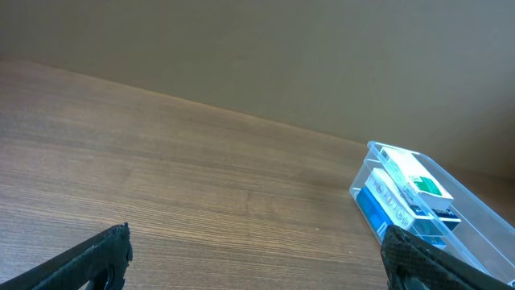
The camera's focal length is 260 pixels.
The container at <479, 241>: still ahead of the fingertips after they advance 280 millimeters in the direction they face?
No
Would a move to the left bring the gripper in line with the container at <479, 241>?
No
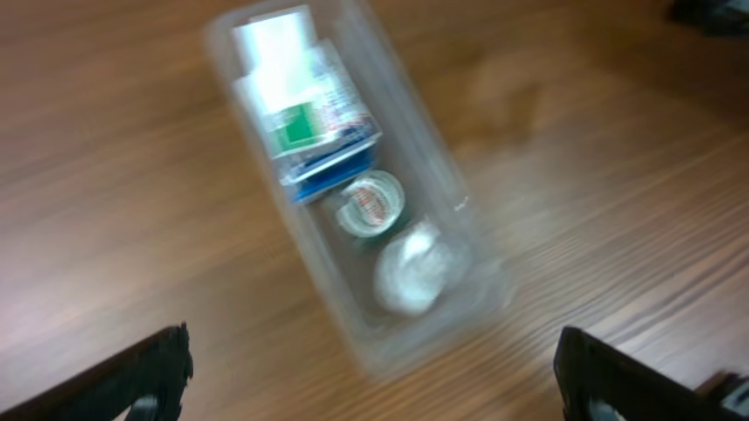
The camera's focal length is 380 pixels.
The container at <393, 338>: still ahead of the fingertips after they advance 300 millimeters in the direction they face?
No
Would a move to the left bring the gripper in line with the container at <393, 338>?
No
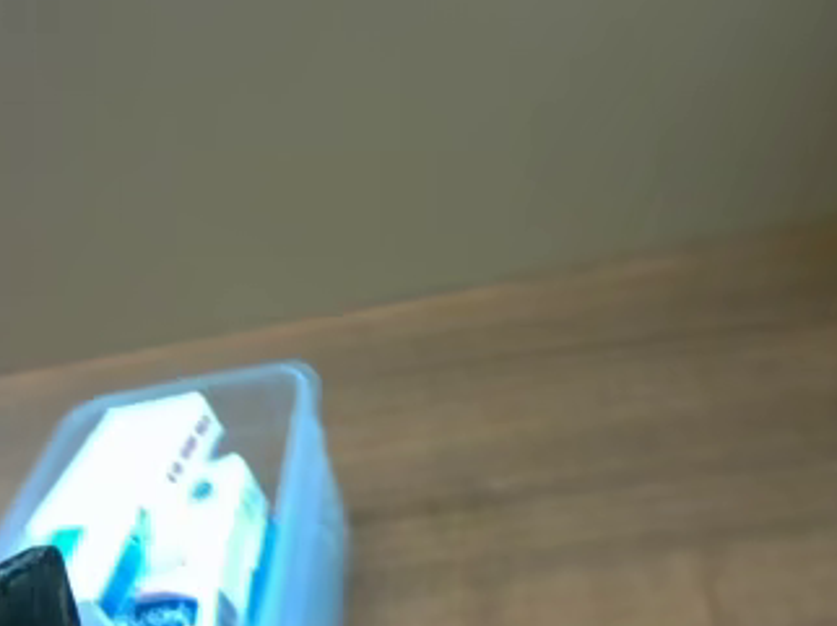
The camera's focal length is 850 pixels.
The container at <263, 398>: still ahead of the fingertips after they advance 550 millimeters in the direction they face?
No
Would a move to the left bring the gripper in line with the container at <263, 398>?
Yes
